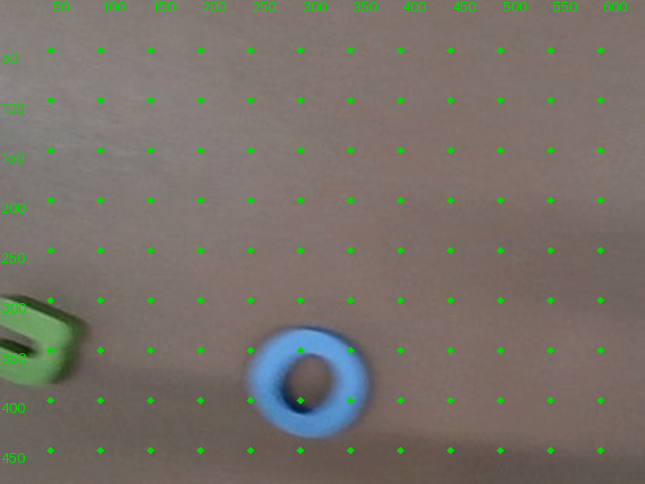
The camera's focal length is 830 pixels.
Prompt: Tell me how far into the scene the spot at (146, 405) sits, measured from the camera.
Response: 261 millimeters

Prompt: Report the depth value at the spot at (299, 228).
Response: 251 millimeters

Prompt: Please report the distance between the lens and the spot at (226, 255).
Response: 254 millimeters

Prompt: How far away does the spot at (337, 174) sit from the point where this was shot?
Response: 249 millimeters

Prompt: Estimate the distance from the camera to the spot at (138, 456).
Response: 262 millimeters

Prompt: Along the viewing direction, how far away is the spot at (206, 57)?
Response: 251 millimeters

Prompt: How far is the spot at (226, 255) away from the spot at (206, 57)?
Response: 59 millimeters

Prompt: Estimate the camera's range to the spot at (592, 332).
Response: 243 millimeters

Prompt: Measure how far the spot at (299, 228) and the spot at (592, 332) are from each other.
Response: 94 millimeters

